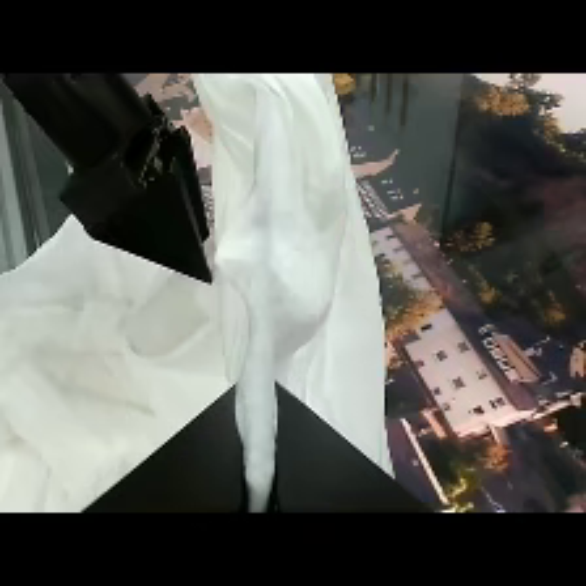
I wonder if the spot at (459, 171) is further away from the camera than the spot at (469, 398). yep
Is the spot at (354, 474) out past 0.15 metres from the camera? nope
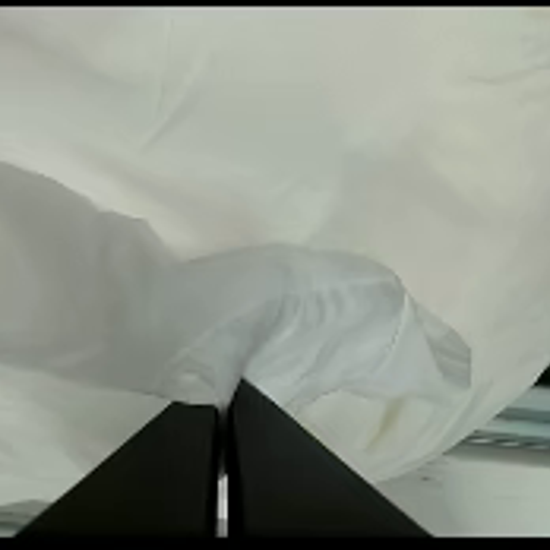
I wonder if the spot at (456, 235) is further away from the camera than the spot at (507, 513). nope
Is the spot at (102, 181) out past 0.8 metres from the camera? nope
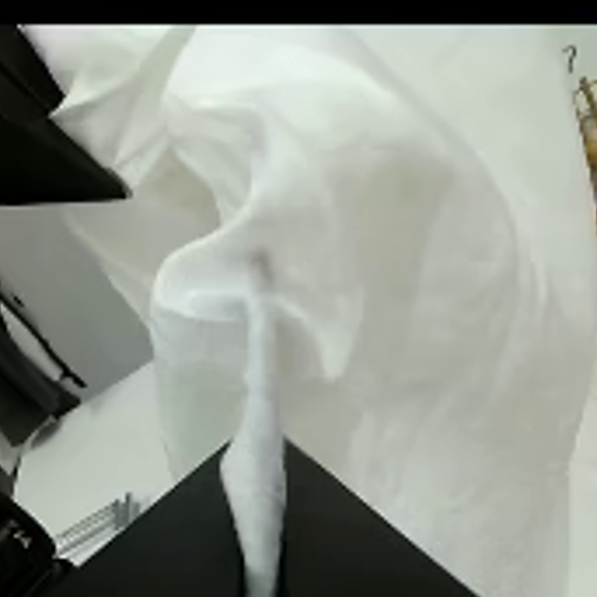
I wonder if the spot at (392, 563) is further away from the camera than the spot at (36, 410). nope
Is the spot at (5, 570) out past 1.2 metres from the camera? nope
